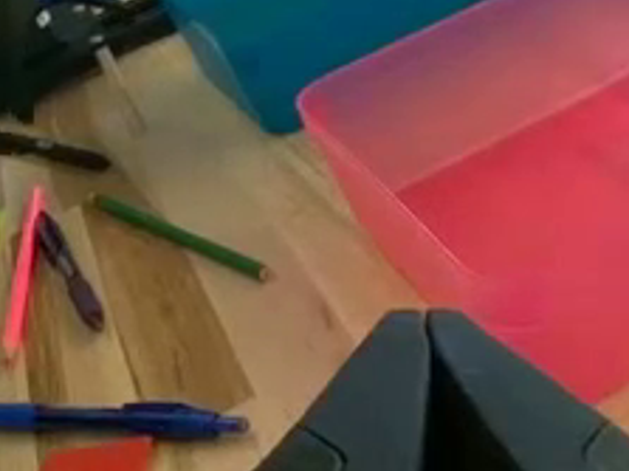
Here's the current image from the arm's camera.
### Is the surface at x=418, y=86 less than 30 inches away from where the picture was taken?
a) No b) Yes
b) Yes

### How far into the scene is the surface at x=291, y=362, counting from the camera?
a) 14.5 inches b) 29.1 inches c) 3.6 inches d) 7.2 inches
a) 14.5 inches

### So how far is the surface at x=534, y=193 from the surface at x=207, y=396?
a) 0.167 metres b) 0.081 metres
a) 0.167 metres

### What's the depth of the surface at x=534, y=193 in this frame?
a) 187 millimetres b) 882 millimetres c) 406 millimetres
c) 406 millimetres

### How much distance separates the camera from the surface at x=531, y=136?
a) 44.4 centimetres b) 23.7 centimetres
a) 44.4 centimetres

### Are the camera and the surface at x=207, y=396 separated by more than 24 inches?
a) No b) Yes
a) No

